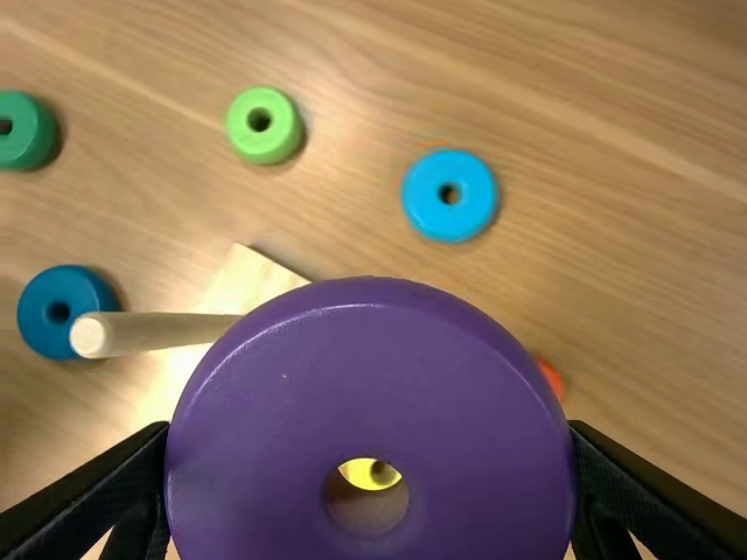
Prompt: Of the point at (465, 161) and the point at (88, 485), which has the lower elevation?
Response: the point at (465, 161)

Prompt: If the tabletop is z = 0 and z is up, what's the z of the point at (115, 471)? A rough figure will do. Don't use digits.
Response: two hundred forty-seven millimetres

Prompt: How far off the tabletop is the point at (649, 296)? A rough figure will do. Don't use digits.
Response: zero millimetres

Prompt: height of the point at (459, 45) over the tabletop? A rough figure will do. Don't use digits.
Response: zero millimetres

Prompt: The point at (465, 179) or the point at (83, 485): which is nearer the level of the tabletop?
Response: the point at (465, 179)

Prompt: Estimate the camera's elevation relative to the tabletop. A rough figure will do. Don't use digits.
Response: three hundred fifteen millimetres

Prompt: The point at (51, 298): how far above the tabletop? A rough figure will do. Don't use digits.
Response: eighteen millimetres

